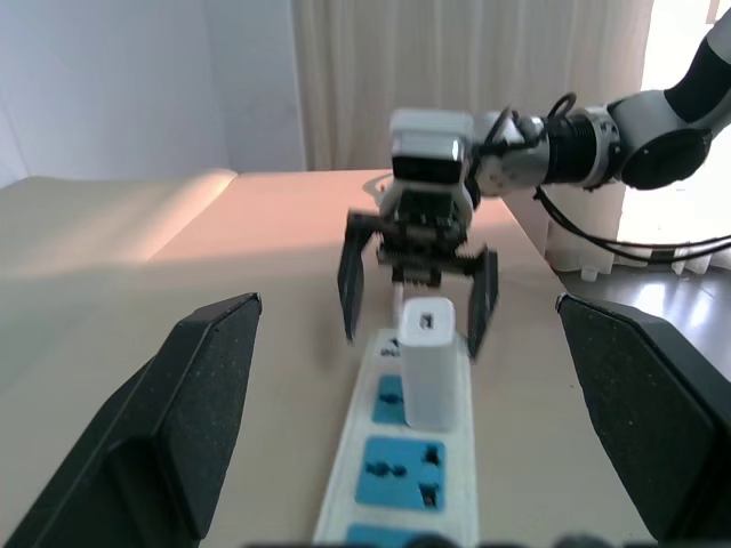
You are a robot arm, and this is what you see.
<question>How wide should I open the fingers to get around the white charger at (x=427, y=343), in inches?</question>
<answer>0.9 in</answer>
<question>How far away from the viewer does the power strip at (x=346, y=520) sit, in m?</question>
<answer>0.171 m</answer>
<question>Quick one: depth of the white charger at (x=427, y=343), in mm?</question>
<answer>189 mm</answer>
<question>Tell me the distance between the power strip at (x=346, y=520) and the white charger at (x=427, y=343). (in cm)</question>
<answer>7.5 cm</answer>
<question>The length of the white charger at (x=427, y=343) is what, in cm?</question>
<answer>6.0 cm</answer>
